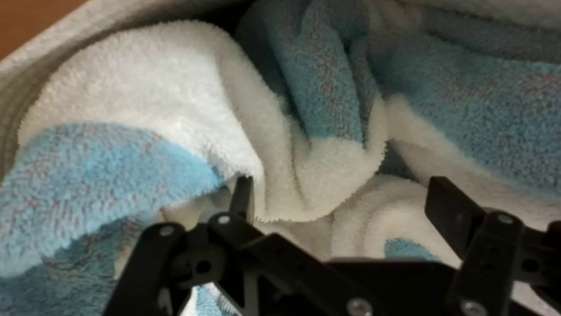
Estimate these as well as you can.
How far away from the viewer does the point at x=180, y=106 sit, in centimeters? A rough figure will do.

14

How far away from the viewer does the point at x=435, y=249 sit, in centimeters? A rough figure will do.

18

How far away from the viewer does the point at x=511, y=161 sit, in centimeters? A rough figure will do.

13

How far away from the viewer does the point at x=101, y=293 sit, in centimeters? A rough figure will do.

12

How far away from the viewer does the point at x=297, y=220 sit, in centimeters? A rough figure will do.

18

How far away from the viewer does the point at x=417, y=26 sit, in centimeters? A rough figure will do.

17

